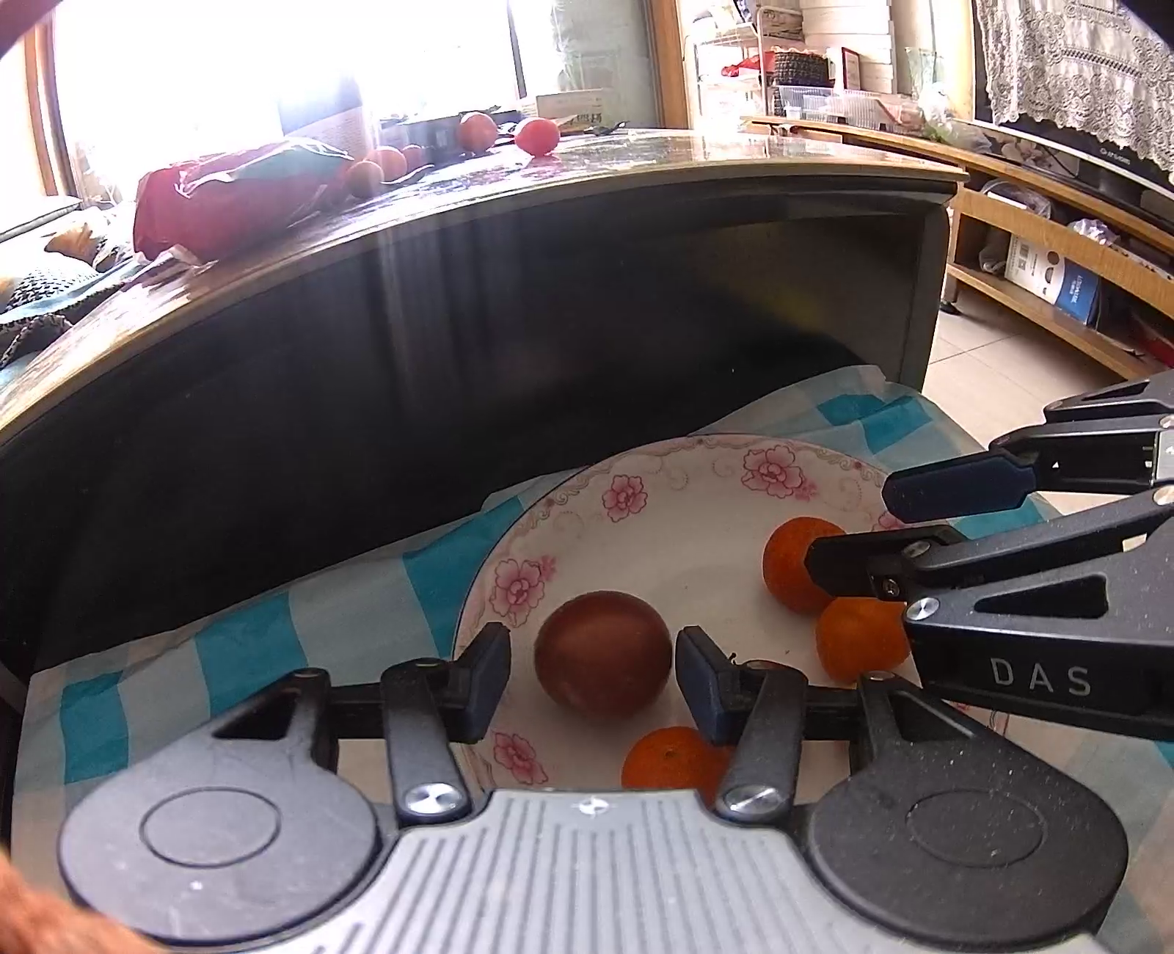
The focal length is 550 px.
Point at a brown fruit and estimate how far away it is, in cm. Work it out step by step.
Position in the image: (605, 647)
Edges: (603, 591), (603, 718)
Size in pixels = 718 - 591 = 127 px
Real size: about 3.4 cm
Depth = focal length * real size / size in pixels = 550 * 3.4 / 127 = 14.7 cm
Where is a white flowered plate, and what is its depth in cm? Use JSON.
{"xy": [670, 525], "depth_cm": 21.2}
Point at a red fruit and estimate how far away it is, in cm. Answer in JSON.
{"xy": [536, 133], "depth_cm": 27.0}
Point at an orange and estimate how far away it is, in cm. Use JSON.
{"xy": [784, 574], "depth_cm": 17.4}
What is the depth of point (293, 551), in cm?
20.9
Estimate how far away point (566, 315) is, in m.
0.195
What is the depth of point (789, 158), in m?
0.184
